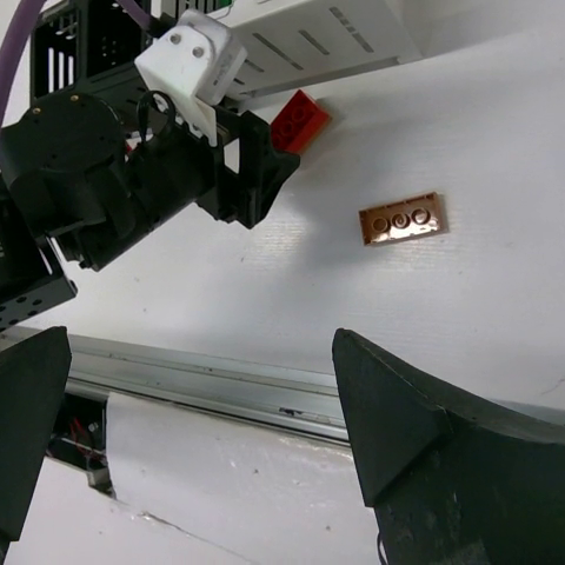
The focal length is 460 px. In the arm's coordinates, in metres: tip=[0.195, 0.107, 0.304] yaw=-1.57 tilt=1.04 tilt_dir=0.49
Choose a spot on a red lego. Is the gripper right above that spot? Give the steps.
Red lego: pixel (303, 118)
Going straight down, the gripper lands at: (435, 300)
Gap right in the image ≈ -0.103 m
Gap up in the image ≈ 0.161 m
Image right, in the arm's axes = (cos(yaw), sin(yaw)) = (cos(-1.57), sin(-1.57)) = (0.001, -1.000)
Image up, in the arm's axes = (-sin(yaw), cos(yaw)) = (1.000, 0.001)
Move = gap right × image right + gap up × image up = -0.103 × (0.001, -1.000) + 0.161 × (1.000, 0.001) = (0.161, 0.103) m
Target = tip + move = (0.195, 0.107) + (0.161, 0.103) = (0.356, 0.210) m
Length of the move = √(0.161² + 0.103²) = 0.191 m
Lined up (within 0.02 m)? 0.191 ≥ 0.02, so no
